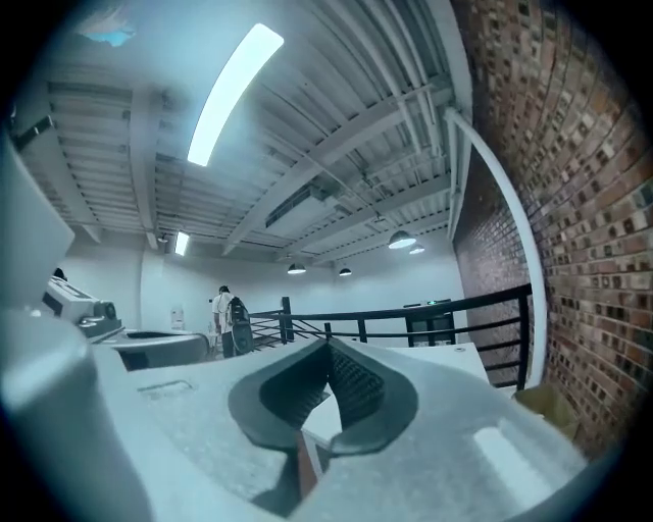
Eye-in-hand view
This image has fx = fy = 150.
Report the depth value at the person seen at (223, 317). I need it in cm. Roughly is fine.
198 centimetres

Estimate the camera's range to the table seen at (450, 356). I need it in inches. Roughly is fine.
24 inches

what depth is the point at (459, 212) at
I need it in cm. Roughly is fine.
262 centimetres

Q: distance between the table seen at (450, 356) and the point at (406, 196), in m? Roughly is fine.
2.97 metres

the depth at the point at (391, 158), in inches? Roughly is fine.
72 inches

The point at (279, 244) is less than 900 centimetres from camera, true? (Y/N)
Y

